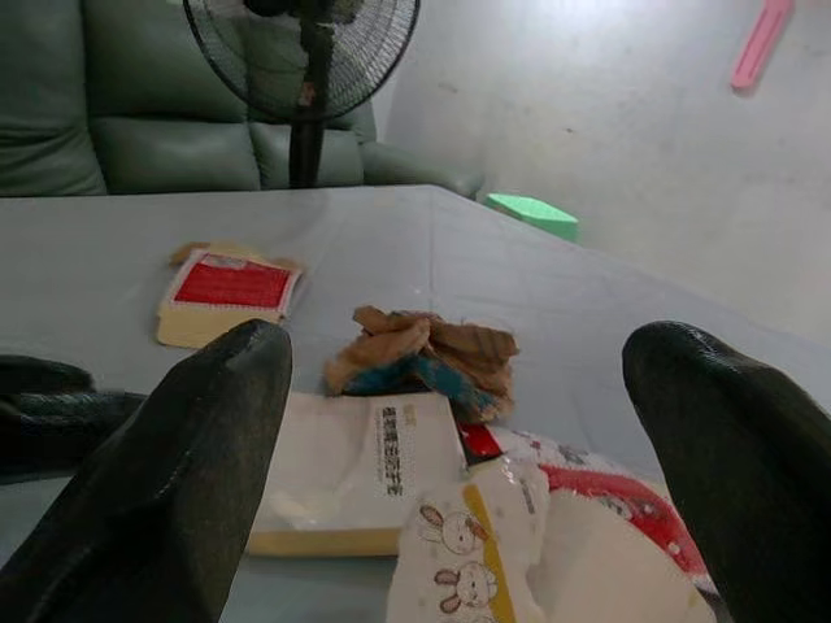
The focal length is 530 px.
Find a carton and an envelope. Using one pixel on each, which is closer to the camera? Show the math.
Carton: at (227, 287), depth ≈ 38.1 cm
Envelope: at (352, 469), depth ≈ 24.9 cm
Comparison: 24.9 < 38.1
Closer to the camera: envelope
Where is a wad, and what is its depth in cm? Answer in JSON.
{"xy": [422, 354], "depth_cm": 32.7}
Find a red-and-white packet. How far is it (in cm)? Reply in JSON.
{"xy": [610, 521], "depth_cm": 21.1}
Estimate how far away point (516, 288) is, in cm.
55.6
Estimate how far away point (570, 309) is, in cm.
53.6
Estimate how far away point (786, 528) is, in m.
0.064
